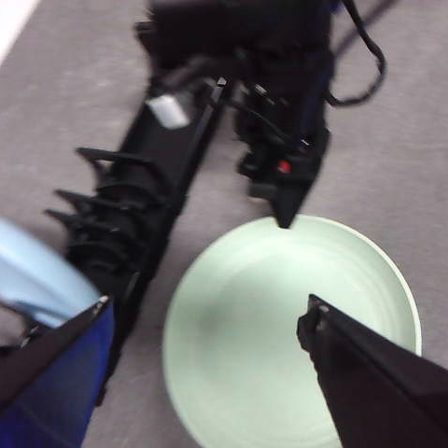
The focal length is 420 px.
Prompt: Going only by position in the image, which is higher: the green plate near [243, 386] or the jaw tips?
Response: the jaw tips

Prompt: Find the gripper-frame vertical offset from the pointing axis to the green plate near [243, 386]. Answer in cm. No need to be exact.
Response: down by 18 centimetres

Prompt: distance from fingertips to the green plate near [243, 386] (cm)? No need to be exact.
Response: 25 centimetres

